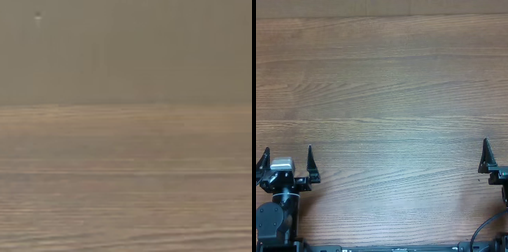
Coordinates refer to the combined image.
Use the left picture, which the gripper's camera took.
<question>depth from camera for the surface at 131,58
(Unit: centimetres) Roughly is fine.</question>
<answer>62 cm</answer>
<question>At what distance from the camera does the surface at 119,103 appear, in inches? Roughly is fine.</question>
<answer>25 in</answer>
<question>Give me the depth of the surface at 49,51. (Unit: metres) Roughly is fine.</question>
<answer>0.60 m</answer>
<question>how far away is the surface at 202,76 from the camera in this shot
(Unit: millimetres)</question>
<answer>650 mm</answer>
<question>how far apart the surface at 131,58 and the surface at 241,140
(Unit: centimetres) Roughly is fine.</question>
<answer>16 cm</answer>
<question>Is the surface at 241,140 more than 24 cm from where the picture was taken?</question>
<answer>Yes</answer>
